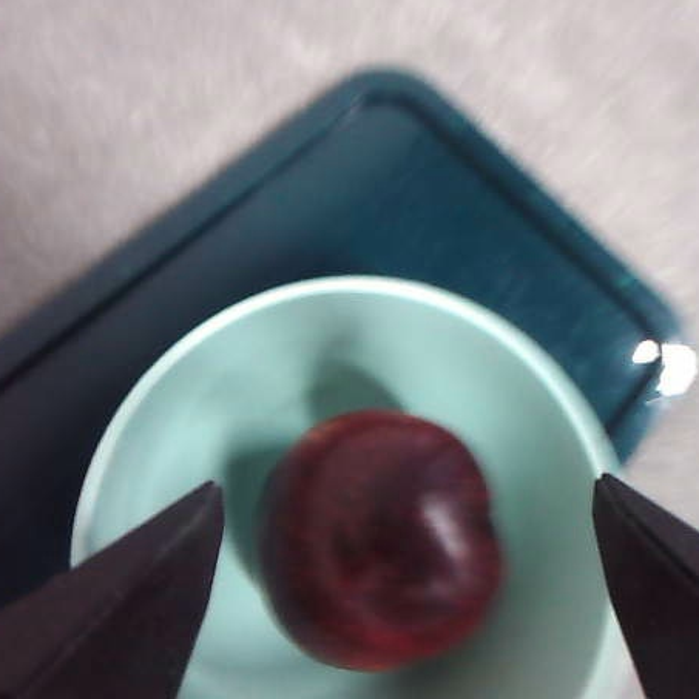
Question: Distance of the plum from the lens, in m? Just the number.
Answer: 0.157

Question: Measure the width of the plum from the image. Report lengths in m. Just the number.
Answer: 0.056

